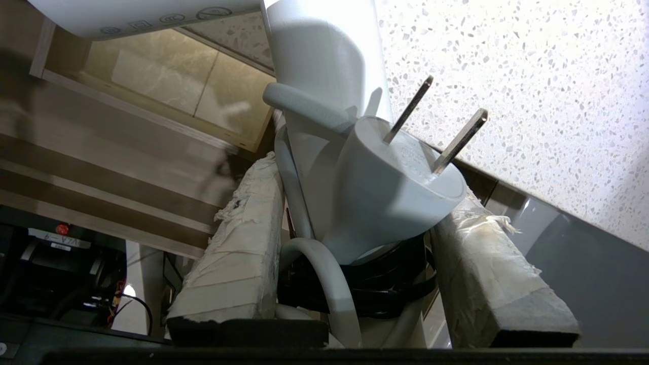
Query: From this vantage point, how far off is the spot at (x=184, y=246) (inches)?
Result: 24.1 in
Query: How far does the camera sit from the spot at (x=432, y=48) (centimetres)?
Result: 24.8 cm
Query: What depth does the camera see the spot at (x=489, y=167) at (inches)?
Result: 11.4 in
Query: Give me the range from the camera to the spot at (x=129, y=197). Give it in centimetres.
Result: 65.2 cm
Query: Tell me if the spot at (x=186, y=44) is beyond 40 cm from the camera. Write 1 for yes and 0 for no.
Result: 1
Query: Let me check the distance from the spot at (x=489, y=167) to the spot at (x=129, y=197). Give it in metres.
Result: 0.652 m
